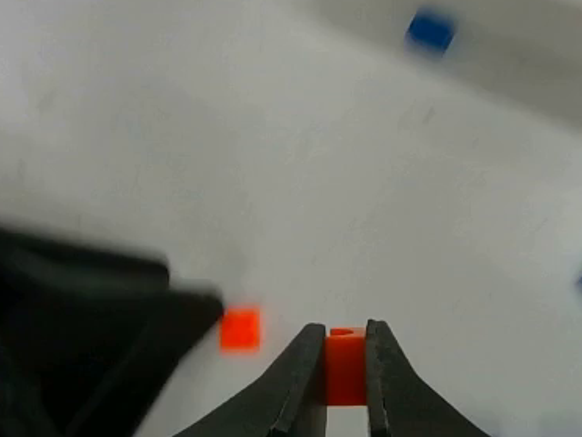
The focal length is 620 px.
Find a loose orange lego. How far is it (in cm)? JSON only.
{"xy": [238, 328], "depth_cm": 25.0}
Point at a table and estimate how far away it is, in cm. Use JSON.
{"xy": [382, 176], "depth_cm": 24.5}
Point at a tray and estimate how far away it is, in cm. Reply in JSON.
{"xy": [554, 25], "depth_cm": 23.3}
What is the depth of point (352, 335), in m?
0.134
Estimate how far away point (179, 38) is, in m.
0.280
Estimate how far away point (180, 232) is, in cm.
26.6
